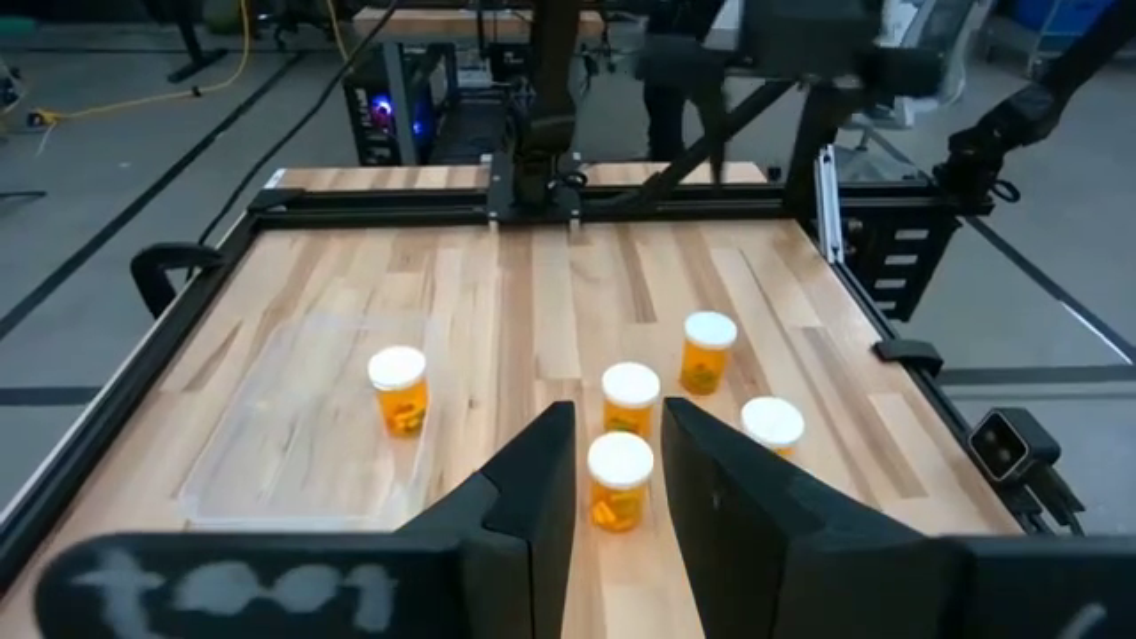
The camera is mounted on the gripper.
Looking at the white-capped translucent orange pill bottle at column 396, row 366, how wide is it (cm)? Approx. 3.8 centimeters.
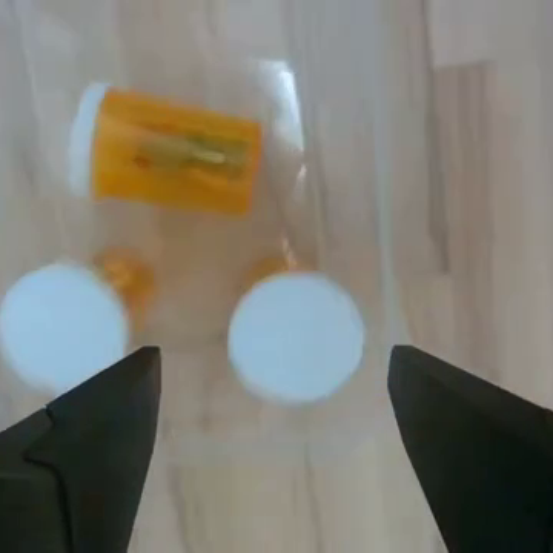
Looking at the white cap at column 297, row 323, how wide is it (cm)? Approx. 4.5 centimeters.
